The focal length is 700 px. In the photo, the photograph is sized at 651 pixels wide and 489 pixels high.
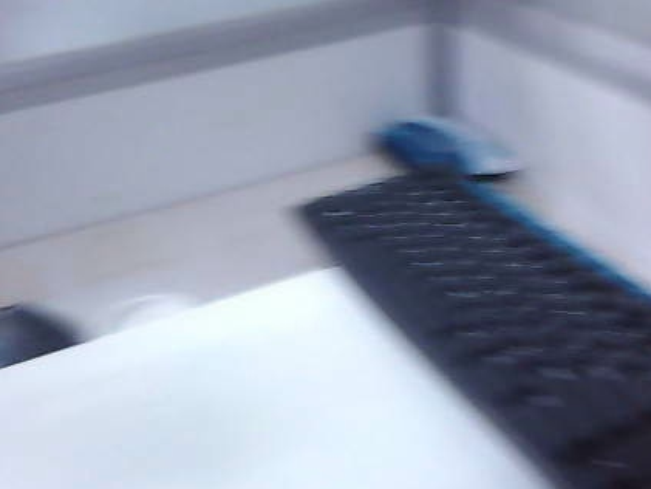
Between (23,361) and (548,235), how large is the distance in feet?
1.22

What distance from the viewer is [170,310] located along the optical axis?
54.0 cm

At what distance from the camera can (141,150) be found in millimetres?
649

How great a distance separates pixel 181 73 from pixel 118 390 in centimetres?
32.4

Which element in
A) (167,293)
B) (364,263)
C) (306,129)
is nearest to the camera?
(364,263)

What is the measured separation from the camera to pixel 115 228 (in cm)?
65.6

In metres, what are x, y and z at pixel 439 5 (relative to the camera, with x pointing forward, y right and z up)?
(0.706, 0.112, 0.235)

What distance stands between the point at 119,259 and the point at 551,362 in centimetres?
38.3

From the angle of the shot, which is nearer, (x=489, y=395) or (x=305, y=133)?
(x=489, y=395)

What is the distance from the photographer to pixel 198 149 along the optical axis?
0.67 meters

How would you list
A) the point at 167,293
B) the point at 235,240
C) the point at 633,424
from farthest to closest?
the point at 235,240 → the point at 167,293 → the point at 633,424

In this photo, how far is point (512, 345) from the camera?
1.278 feet

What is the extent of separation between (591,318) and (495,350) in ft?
0.20

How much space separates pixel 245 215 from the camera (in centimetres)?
65.8

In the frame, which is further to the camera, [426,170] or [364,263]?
[426,170]

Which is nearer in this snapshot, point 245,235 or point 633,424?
point 633,424

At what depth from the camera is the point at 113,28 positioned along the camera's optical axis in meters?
0.61

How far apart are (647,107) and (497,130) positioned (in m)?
0.20

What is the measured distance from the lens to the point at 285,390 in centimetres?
40.9

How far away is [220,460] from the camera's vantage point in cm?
36.8

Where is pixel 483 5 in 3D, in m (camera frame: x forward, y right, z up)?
(0.680, 0.149, 0.225)

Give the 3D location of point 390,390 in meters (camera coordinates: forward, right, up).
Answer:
(0.402, 0.037, -0.084)

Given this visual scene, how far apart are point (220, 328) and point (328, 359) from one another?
81 mm
